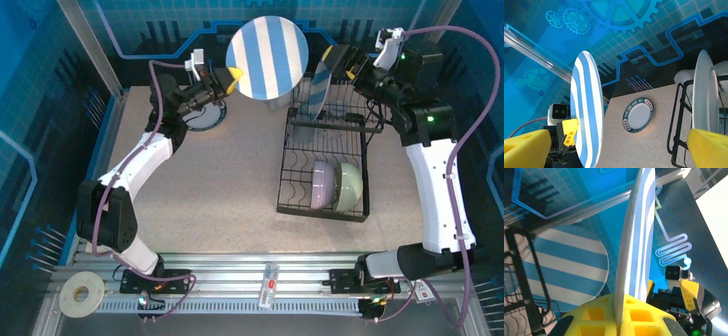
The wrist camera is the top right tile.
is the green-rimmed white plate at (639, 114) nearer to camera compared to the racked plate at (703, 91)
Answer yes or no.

No.

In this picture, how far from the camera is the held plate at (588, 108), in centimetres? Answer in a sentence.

From the viewpoint of this photo, the held plate at (588, 108) is 23.1 centimetres away.

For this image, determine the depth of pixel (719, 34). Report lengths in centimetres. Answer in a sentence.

Looking through the camera, pixel (719, 34) is about 43.4 centimetres away.

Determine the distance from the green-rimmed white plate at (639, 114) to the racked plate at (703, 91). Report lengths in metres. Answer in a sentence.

From the green-rimmed white plate at (639, 114) to the racked plate at (703, 91) it is 0.567 metres.

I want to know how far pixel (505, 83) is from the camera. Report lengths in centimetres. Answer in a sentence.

From where the picture was taken, pixel (505, 83) is about 69.2 centimetres away.

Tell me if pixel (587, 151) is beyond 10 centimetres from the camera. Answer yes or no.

Yes.

